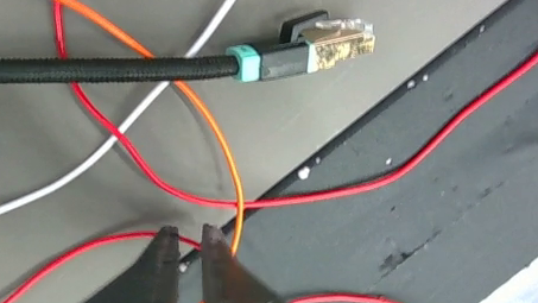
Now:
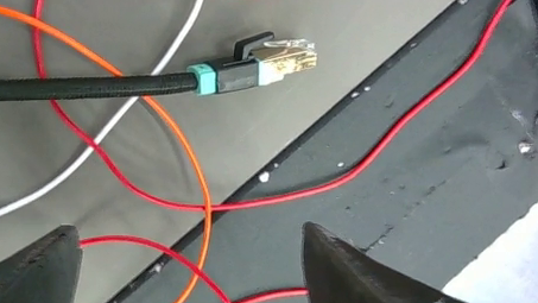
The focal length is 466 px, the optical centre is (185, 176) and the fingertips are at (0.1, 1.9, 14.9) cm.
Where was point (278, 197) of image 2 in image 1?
[318, 195]
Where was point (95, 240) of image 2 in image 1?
[116, 237]
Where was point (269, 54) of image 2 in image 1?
[320, 36]
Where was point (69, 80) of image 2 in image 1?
[93, 61]
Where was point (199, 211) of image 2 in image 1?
[231, 208]
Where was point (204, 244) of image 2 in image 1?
[234, 242]
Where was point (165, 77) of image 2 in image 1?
[202, 60]
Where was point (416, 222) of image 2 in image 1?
[466, 227]
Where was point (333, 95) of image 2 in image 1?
[387, 85]
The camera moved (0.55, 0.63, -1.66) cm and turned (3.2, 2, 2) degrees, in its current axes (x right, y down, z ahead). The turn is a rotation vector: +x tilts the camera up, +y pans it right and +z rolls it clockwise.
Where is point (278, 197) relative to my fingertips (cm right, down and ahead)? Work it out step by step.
Same point in image 1: (318, 195)
Lens distortion: small
Without the rotation = (318, 195) rotated by (-3.2, -2, -2) degrees = (302, 217)
Parallax in x = 302 − 278 = 24 px
Pixels from centre = 302 − 185 = 117 px
Depth = (focal length × move right − pixels from centre × move ahead) / parallax = (466 × 0.55 − 117 × (-1.66)) / 24 = (256.3 − (-194.22)) / 24 = 450.52 / 24 = 18.8 cm
Right of the camera = (x − centre x) × depth / focal length = (278 − 185) × 18.8 / 466 = 3.8 cm
Down from the camera = (y − centre y) × depth / focal length = (197 − 176) × 18.8 / 466 = 0.8 cm
From the fingertips = (right, down, depth) − fingertips = (3.8, 0.8, 18.8) − (0.1, 1.9, 14.9) = (3.7, -1.1, 3.9) cm
If I closed now, would that point be between the fingertips? no
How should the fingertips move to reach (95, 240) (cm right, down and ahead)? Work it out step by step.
Same point in image 1: (116, 237)
Lens distortion: small
Without the rotation = (116, 237) rotated by (-3.2, -2, -2) degrees = (101, 267)
Parallax in y = 267 − 240 = 27 px
Pixels from centre = 267 − 176 = 91 px
Depth = (focal length × move down − pixels from centre × move ahead) / parallax = (466 × 0.63 − 91 × (-1.66)) / 27 = (293.58 − (-151.06)) / 27 = 444.64 / 27 = 16.5 cm
Right of the camera = (x − centre x) × depth / focal length = (95 − 185) × 16.5 / 466 = -3.2 cm
Down from the camera = (y − centre y) × depth / focal length = (240 − 176) × 16.5 / 466 = 2.3 cm
From the fingertips = (right, down, depth) − fingertips = (-3.2, 2.3, 16.5) − (0.1, 1.9, 14.9) = (-3.3, 0.4, 1.6) cm
If I closed now, would that point be between the fingertips? maybe
